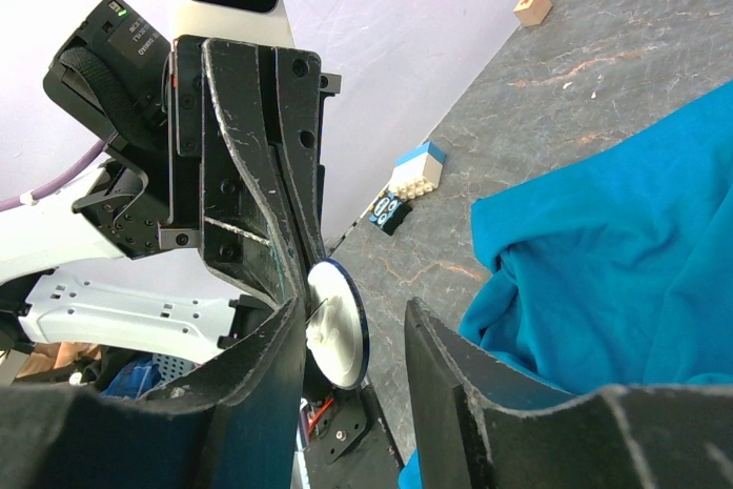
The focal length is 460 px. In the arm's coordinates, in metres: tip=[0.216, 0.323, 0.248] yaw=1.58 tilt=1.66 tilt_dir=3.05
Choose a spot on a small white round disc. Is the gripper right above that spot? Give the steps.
Small white round disc: at (338, 323)
Where the gripper would land: (354, 305)
Error right in the picture ≈ -0.004 m
Error up in the picture ≈ -0.007 m
Picture right, in the arm's axes = (cos(yaw), sin(yaw)) = (cos(1.58), sin(1.58)) = (-0.009, 1.000)
Picture up, in the arm's axes = (-sin(yaw), cos(yaw)) = (-1.000, -0.009)
Move = error right × picture right + error up × picture up = -0.004 × (-0.009, 1.000) + (-0.007) × (-1.000, -0.009) = (0.007, -0.004) m
Target = tip + move = (0.216, 0.323) + (0.007, -0.004) = (0.223, 0.319) m
Distance to move = √(0.007² + (-0.004)²) = 0.008 m
Lined up (within 0.02 m)? 0.008 < 0.02, so yes
